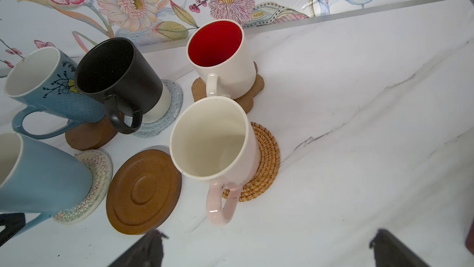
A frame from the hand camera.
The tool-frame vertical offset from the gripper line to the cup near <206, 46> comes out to 4 cm up.
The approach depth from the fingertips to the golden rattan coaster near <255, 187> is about 15 cm.
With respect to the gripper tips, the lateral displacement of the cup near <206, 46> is 10 cm to the left.
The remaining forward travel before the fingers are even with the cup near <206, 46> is 28 cm.
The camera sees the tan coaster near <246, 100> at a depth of 34 cm.
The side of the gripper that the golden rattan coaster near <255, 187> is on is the left.
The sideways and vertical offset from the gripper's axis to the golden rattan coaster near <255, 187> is 2 cm to the left and 11 cm down.
